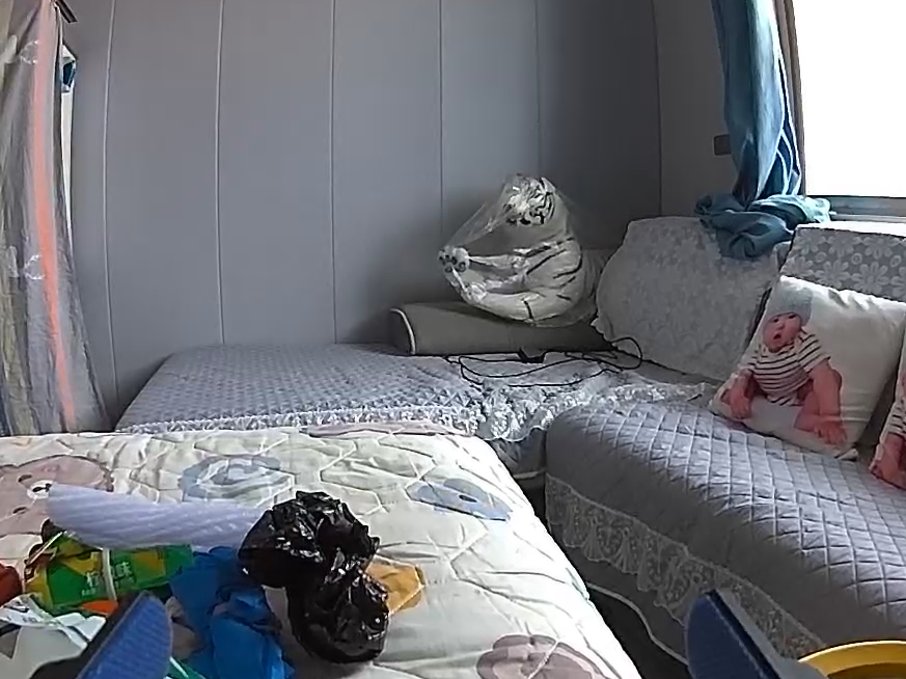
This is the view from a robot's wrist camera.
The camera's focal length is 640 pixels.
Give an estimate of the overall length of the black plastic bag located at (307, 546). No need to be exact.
9 cm
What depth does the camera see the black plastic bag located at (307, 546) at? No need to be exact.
32 cm
